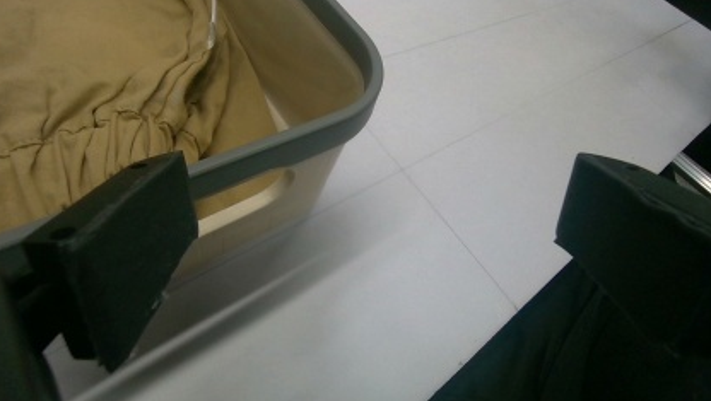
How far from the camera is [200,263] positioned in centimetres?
16.7

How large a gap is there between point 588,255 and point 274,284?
139 millimetres

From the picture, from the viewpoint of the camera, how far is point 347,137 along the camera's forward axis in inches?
5.43

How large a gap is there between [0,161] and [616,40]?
21.17 inches

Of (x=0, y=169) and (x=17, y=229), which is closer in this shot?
(x=17, y=229)

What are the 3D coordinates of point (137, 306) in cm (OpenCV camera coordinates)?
(-3.9, 1.9, 6.7)

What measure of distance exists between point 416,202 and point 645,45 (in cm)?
40.3

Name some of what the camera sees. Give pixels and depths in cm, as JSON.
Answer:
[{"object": "gathered tan cloth", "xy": [96, 72], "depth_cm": 16.6}]

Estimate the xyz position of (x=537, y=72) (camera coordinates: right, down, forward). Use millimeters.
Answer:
(168, -118, 340)

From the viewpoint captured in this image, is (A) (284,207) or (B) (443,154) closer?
(A) (284,207)

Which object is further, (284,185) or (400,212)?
(400,212)

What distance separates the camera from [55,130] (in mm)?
149

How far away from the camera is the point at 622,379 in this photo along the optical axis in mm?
230

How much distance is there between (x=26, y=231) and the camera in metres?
0.075

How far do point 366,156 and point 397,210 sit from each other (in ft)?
0.137

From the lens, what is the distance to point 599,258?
0.075m

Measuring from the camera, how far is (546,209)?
256 millimetres

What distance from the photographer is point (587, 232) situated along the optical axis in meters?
0.078
